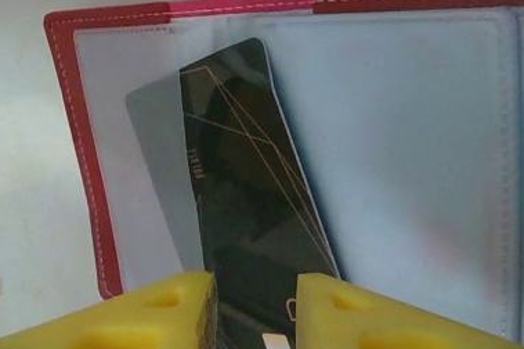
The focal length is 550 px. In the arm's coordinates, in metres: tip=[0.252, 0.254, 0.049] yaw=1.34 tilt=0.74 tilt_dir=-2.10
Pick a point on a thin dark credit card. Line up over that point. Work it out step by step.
Thin dark credit card: pixel (262, 234)
Where the gripper would land: (362, 224)
Gap right in the image ≈ -0.023 m
Gap up in the image ≈ -0.007 m
Image right, in the arm's axes = (cos(yaw), sin(yaw)) = (cos(1.34), sin(1.34)) = (0.229, 0.973)
Image up, in the arm's axes = (-sin(yaw), cos(yaw)) = (-0.973, 0.229)
Move = gap right * image right + gap up * image up = -0.023 * (0.229, 0.973) + (-0.007) * (-0.973, 0.229) = (0.002, -0.024) m
Goal = tip + move = (0.252, 0.254) + (0.002, -0.024) = (0.254, 0.230) m
Length of the move = sqrt(0.002^2 + (-0.024)^2) = 0.024 m
Lined up already (within 0.02 m)? 0.024 >= 0.02, so no
